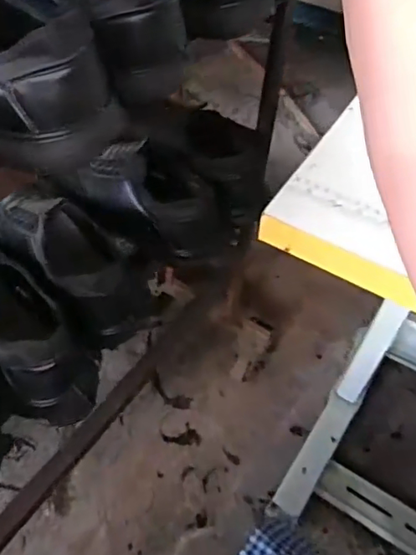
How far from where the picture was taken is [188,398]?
46.75 inches

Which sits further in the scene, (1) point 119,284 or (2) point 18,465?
(2) point 18,465

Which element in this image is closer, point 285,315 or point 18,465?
point 18,465

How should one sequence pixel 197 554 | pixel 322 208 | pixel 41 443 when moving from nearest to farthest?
pixel 322 208 → pixel 197 554 → pixel 41 443

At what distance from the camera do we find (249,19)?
458 mm

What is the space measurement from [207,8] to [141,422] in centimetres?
87.8

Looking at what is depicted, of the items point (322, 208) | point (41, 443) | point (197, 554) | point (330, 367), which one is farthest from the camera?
point (330, 367)

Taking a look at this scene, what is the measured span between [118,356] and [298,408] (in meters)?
0.40

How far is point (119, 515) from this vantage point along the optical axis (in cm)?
104.6

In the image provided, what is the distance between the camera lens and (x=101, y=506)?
1058 mm

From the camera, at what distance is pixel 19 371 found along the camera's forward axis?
0.49 m

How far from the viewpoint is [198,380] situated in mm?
1179

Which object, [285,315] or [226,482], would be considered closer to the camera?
[226,482]

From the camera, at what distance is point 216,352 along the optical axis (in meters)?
1.16

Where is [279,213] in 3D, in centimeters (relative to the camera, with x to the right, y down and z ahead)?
(6.6, -6.2, 50.5)

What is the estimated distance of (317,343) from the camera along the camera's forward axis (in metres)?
1.23

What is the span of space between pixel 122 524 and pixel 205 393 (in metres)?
0.30

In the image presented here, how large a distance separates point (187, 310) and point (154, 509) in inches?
15.42

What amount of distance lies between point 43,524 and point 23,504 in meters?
0.33

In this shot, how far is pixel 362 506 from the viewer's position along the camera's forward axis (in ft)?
3.49

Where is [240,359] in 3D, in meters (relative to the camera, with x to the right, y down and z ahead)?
(0.064, 0.166, 1.139)

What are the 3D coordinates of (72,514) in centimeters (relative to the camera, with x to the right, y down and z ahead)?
(-26.5, 45.2, 104.6)

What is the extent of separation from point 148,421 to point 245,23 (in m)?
0.86
